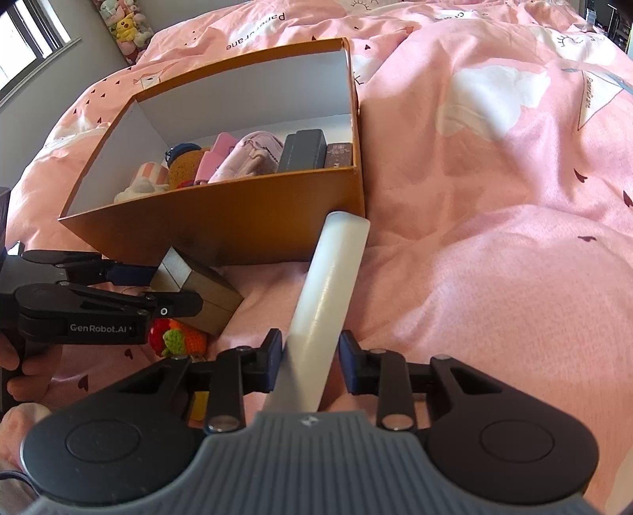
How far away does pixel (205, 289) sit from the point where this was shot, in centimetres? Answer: 22.1 cm
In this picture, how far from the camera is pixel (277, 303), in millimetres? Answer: 231 mm
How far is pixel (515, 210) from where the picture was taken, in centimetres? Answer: 16.7 cm
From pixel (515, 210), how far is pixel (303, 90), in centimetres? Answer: 27.5 cm
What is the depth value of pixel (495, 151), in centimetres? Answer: 22.0 cm
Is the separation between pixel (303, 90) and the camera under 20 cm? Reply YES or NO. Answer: NO
